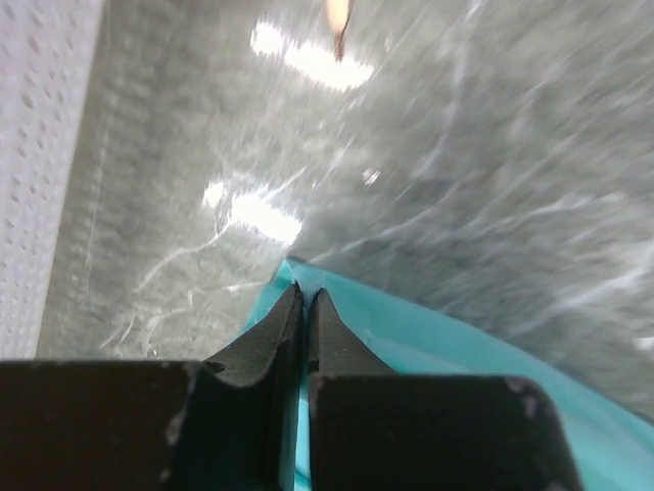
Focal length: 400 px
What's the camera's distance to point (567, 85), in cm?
About 18.1 cm.
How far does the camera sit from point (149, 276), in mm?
Depth: 242 mm.
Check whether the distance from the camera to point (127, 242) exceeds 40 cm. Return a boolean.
False
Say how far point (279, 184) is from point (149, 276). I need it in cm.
Around 10.1 cm.
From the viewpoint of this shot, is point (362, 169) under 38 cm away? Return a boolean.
True
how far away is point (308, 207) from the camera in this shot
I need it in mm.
Estimated at 215 mm.
